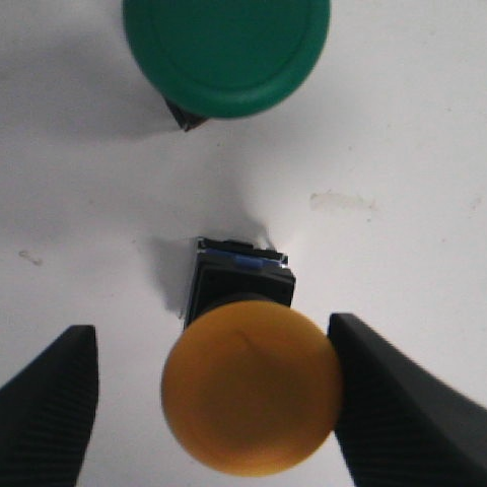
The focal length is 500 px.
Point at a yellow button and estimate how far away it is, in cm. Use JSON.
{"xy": [253, 377], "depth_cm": 10.1}
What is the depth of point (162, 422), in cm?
18.6
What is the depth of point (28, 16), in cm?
16.0
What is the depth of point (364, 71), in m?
0.171
